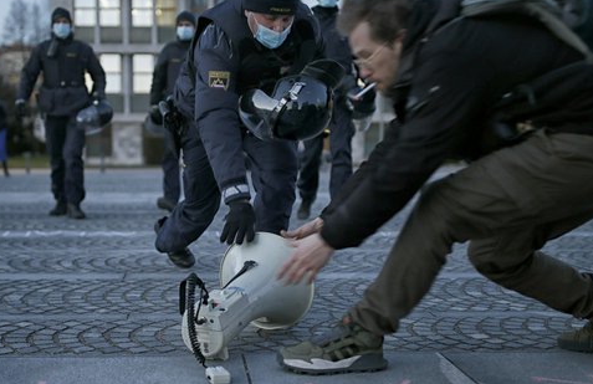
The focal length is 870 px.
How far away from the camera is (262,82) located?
14.7ft

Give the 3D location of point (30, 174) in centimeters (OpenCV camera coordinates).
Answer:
(-683, -45, 2196)

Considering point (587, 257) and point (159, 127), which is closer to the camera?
point (587, 257)

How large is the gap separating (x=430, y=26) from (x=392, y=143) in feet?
1.85

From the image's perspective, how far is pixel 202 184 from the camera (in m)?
5.00

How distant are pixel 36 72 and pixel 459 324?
6.64 metres

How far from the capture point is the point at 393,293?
118 inches

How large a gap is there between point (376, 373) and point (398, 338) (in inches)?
24.8

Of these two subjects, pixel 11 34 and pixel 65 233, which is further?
pixel 11 34

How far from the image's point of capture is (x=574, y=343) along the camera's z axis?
141 inches

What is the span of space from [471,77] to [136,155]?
43.7m

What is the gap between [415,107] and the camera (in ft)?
8.84

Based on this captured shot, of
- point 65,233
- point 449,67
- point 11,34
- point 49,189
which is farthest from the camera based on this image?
point 11,34

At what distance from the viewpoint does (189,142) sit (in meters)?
5.05

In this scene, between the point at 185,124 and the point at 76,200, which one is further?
the point at 76,200

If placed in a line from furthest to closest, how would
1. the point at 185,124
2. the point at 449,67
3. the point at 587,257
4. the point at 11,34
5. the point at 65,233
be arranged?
1. the point at 11,34
2. the point at 65,233
3. the point at 587,257
4. the point at 185,124
5. the point at 449,67

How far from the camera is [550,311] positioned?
4500mm

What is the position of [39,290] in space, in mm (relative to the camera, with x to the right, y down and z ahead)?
(-1515, 578, 5019)

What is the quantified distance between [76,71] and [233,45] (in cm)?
558

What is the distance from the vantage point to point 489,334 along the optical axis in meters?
3.95

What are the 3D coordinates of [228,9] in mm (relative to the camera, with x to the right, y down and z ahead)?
(-337, -899, 4272)

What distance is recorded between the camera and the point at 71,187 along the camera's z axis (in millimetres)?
9214

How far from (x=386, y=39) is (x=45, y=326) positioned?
219 cm
